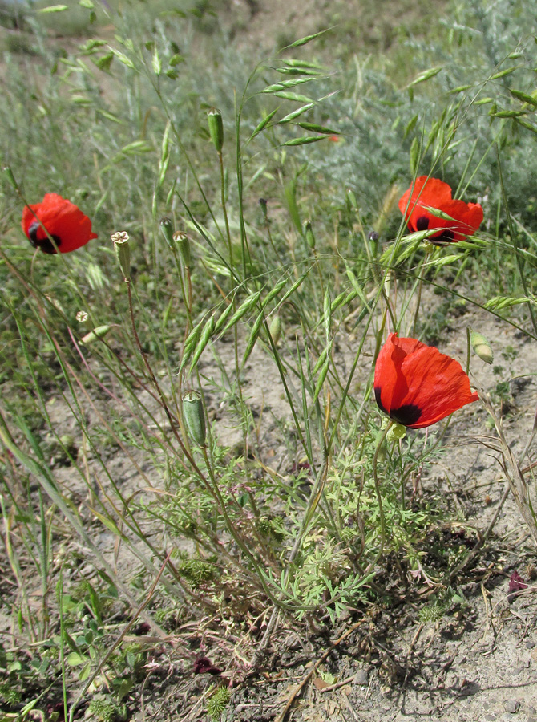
For the red poppy flower located at (418, 383), the width is 0.039m.
To fit around the green seed capsule located at (195, 416), the fingers should spread 0.008m.
The longest measurement of the green seed capsule located at (195, 416) is around 0.022m.
The poppy stem located at (378, 499) is approximately 0.002m in width.
The camera sees the poppy stem located at (378, 499) at a depth of 0.339m.
